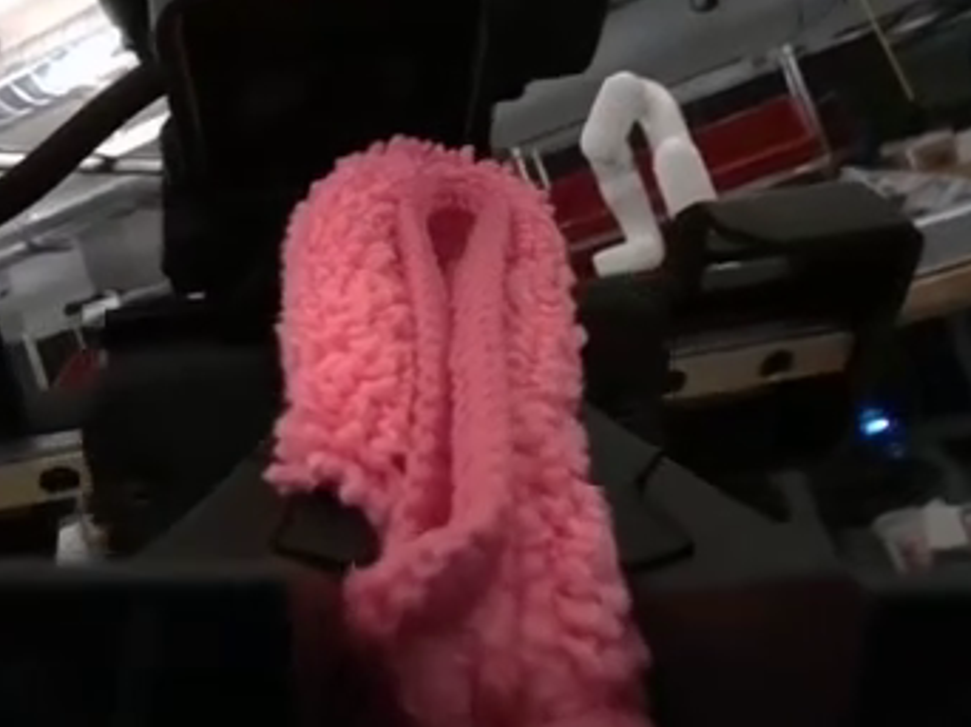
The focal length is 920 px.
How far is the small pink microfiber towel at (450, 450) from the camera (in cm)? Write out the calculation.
True span ≈ 2.6 cm
Endpoints: (275, 484), (579, 425)
Span in the image = √((579 − 275)² + (484 − 425)²) = 310 px
Distance from the camera = focal length × true span / span in the image = 920 × 2.6 / 310 = 7.7 cm
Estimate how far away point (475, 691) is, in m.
0.06
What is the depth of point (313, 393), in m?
0.08
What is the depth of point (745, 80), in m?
4.08
